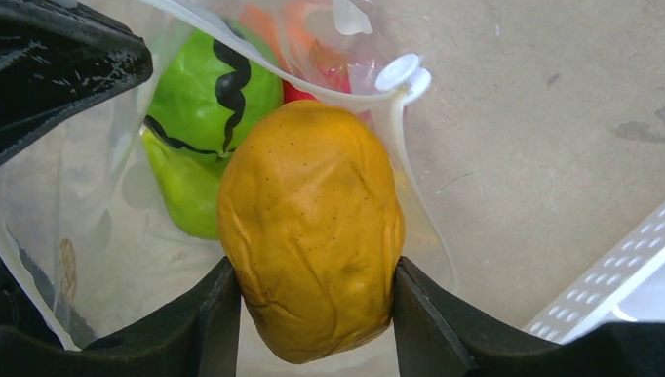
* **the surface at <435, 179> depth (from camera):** 0.305 m
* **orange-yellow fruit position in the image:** <313, 225>
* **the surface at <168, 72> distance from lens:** 0.203 m
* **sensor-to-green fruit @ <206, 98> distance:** 0.204 m
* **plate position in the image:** can't see any plate
